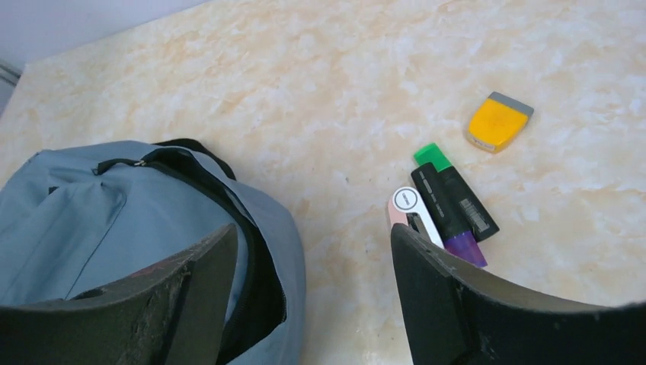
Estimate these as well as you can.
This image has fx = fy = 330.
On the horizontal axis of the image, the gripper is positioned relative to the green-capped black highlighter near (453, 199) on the left.
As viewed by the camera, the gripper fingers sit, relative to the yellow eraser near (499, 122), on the left.
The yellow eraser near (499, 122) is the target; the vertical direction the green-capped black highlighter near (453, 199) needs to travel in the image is up.
